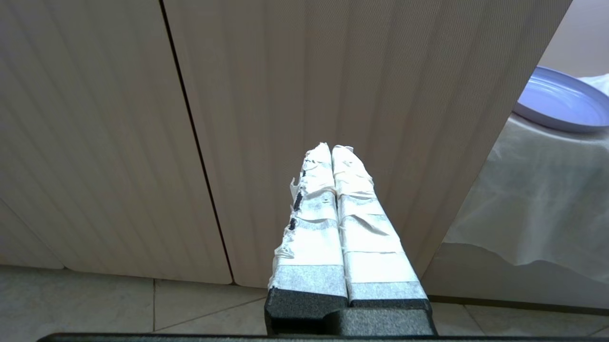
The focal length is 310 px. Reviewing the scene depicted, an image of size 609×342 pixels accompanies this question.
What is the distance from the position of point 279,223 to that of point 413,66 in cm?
33.4

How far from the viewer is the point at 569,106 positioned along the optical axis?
507 millimetres

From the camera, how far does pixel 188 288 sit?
76.1 centimetres

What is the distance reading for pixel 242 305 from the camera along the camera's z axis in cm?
73.6

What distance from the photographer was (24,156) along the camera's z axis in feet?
1.566

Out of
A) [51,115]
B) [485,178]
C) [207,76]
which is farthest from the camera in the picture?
[485,178]

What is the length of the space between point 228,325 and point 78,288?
1.254 feet

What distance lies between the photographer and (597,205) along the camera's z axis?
1.549ft

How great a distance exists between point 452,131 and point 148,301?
0.744 m

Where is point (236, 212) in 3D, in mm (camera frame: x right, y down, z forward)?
(-114, 67, 533)

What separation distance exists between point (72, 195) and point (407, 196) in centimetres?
56.4

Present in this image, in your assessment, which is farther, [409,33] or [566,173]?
[566,173]

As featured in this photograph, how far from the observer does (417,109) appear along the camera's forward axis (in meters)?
0.382

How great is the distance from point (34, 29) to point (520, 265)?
0.779m

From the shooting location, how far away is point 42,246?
0.658 metres

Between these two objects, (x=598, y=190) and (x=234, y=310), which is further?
(x=234, y=310)

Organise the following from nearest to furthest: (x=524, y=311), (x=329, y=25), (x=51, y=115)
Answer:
1. (x=329, y=25)
2. (x=51, y=115)
3. (x=524, y=311)

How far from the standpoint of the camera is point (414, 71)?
34.9 centimetres

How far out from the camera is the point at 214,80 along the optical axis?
14.51 inches

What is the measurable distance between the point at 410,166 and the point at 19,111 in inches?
21.37

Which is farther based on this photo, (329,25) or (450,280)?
(450,280)

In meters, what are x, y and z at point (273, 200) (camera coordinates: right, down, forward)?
(-0.049, 0.044, 0.508)

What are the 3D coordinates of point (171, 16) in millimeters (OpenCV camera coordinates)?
(-137, -163, 322)
